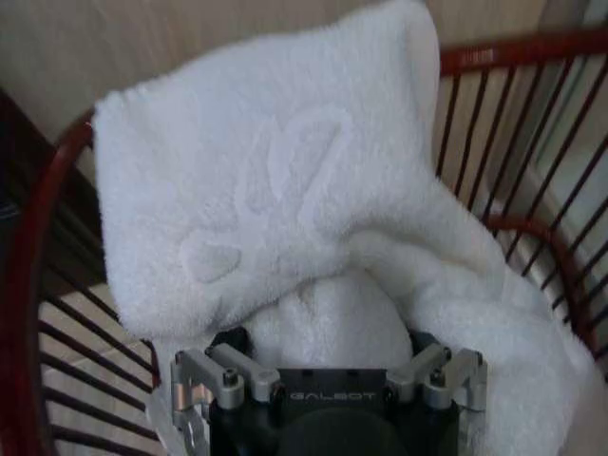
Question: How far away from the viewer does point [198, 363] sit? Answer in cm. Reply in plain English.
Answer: The camera is separated from point [198, 363] by 13.7 cm.

